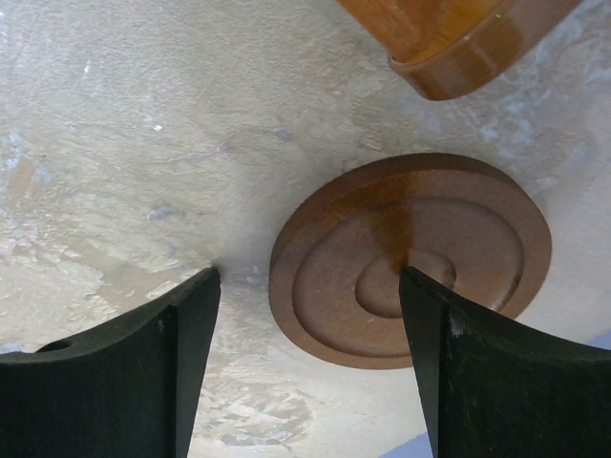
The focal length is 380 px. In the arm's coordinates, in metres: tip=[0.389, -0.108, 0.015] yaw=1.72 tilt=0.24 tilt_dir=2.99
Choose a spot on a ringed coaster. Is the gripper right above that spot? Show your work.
Ringed coaster: pixel (446, 215)
Going straight down, the gripper lands at: (309, 273)
Gap right in the picture ~ 0.047 m
Gap up in the picture ~ 0.030 m
Picture right, in the arm's axes = (cos(yaw), sin(yaw)) = (cos(1.72), sin(1.72)) = (-0.149, 0.989)
Picture up, in the arm's axes = (-sin(yaw), cos(yaw)) = (-0.989, -0.149)
Move = gap right * picture right + gap up * picture up = 0.047 * (-0.149, 0.989) + 0.030 * (-0.989, -0.149) = (-0.037, 0.042) m
New position = tip + move = (0.389, -0.108) + (-0.037, 0.042) = (0.352, -0.066) m
Length of the move = sqrt((-0.037)**2 + 0.042**2) = 0.056 m
Lined up (within 0.02 m)? 0.056 >= 0.02, so no
